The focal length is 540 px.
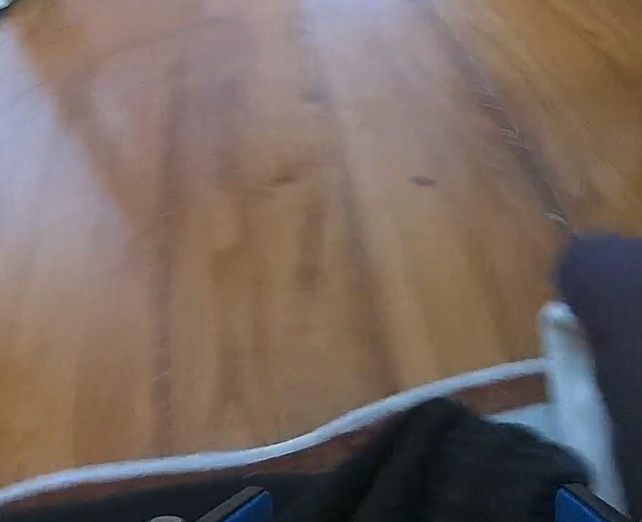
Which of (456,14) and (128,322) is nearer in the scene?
(128,322)

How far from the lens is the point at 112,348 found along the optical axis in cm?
32.2

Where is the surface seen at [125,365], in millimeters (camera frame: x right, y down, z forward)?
(-118, 57, 312)

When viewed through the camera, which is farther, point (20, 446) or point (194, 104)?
point (194, 104)

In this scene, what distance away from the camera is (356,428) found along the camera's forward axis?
0.256 metres

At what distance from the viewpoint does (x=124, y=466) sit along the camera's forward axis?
266 millimetres

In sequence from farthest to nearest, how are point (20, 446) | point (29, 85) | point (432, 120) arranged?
point (29, 85), point (432, 120), point (20, 446)

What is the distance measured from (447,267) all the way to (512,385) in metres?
0.083

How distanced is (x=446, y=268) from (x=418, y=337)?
4.9cm

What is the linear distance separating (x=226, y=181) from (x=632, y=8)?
498mm

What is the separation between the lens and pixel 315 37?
536 millimetres

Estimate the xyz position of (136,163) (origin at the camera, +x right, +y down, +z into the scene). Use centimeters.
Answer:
(-15.6, -8.7, 44.7)

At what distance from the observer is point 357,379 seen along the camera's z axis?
0.902 feet

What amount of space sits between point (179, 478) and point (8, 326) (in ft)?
0.656

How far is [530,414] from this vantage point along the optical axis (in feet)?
0.788

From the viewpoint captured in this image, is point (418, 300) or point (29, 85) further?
point (29, 85)

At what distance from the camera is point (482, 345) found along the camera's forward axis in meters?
0.274

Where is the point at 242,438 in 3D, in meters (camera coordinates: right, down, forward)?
(-0.041, 0.087, 0.266)

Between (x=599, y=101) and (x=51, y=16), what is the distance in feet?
3.058

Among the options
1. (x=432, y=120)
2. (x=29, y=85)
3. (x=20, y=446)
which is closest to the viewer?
(x=20, y=446)

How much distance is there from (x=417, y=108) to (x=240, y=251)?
0.182 meters

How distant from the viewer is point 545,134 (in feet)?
1.244

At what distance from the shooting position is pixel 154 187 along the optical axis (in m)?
0.418
